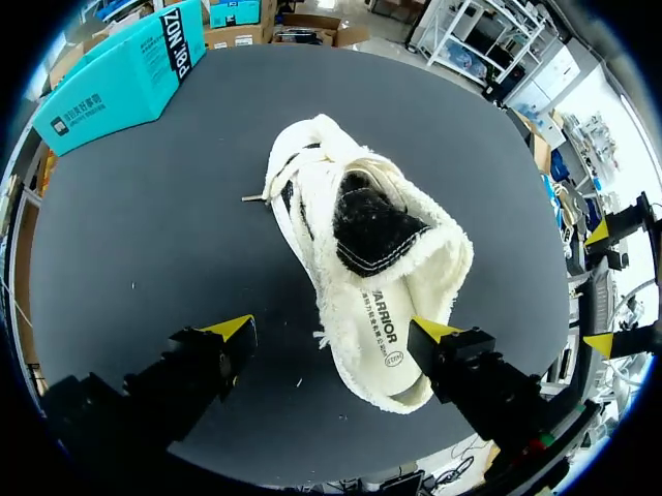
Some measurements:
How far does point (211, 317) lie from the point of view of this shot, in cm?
around 15.7cm
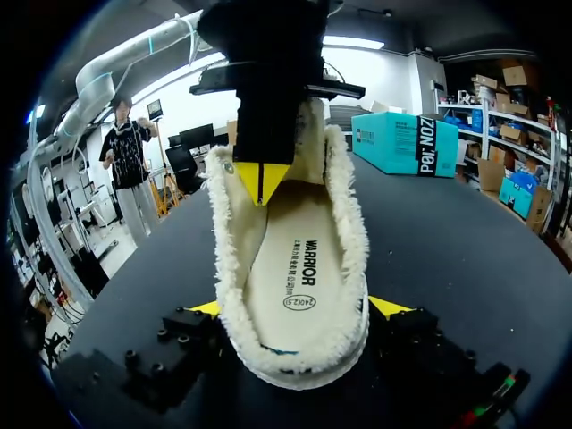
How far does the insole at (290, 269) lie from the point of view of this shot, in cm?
around 10.8cm
